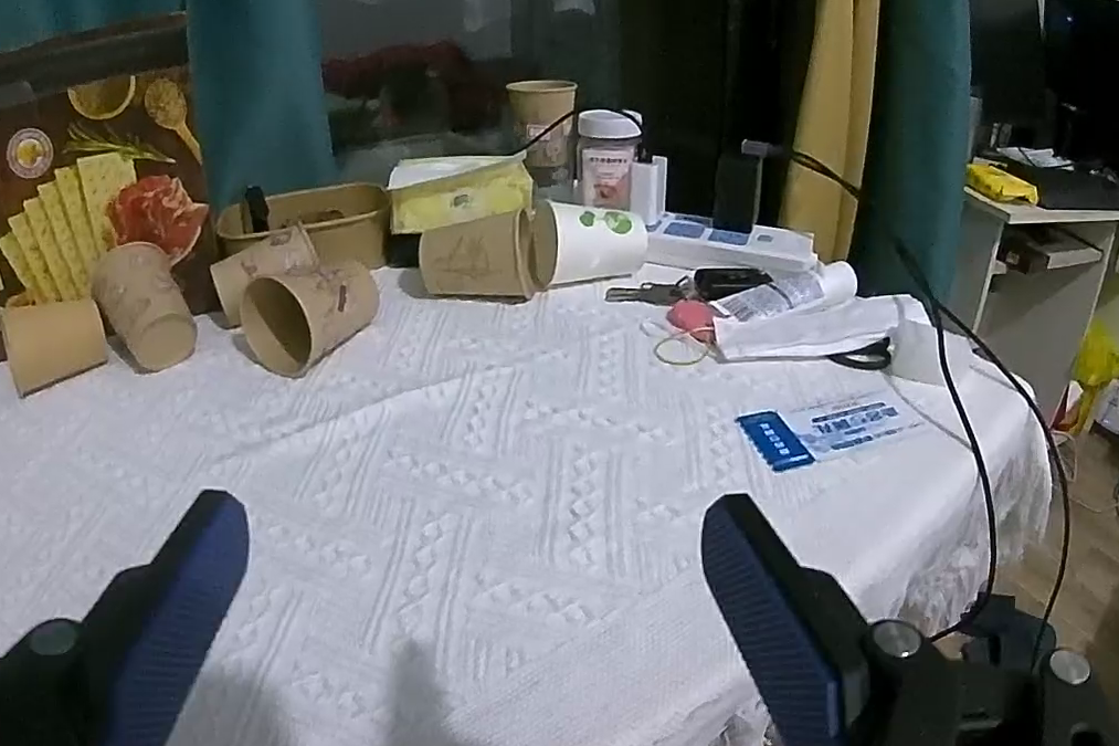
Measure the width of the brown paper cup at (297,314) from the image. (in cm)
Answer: 6.2 cm.
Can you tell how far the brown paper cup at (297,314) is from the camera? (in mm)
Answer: 483 mm.
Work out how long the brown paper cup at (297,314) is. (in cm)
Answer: 10.1 cm.
